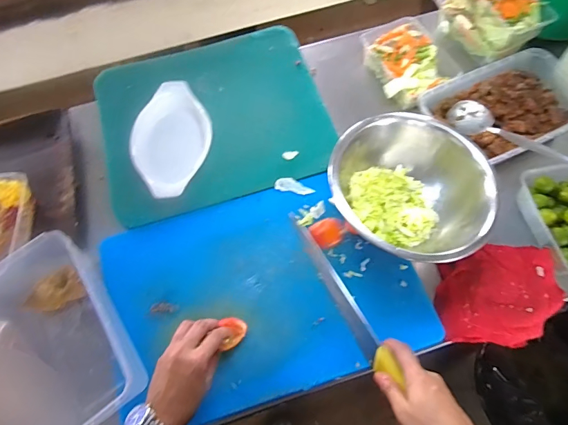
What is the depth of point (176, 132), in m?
0.644
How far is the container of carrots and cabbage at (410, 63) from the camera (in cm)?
73.0
